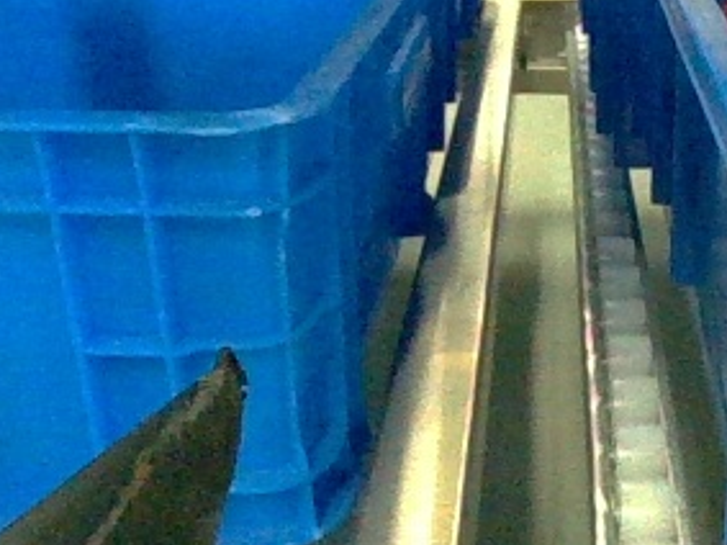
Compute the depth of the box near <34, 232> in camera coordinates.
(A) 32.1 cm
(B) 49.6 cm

A

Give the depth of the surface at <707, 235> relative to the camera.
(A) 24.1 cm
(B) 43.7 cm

B

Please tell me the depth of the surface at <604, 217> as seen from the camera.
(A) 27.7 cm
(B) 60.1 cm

B

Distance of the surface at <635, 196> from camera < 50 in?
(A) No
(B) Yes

B

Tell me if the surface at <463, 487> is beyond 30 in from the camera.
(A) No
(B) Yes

A

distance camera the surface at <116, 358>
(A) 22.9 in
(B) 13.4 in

B

